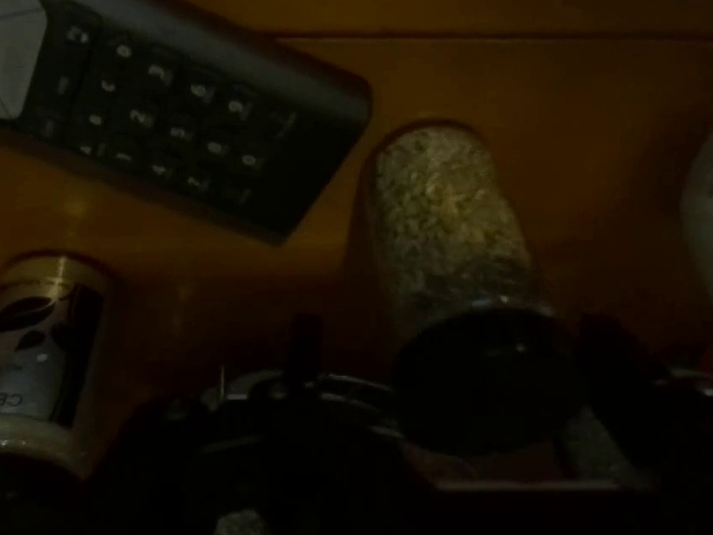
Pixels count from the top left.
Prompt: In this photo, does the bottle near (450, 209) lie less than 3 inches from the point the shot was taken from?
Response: no

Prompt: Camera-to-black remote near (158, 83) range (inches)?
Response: That's 6 inches.

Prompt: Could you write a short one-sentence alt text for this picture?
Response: A dimly lit wooden surface holds a dark keypad device and containers, including one full of pale flakes, with a gripper at the bottom edge.

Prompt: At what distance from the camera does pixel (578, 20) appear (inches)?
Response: 7 inches or so.

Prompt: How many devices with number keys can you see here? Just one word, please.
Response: One

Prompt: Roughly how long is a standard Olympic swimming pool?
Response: 50 metres

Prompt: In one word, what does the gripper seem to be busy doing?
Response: Grasping

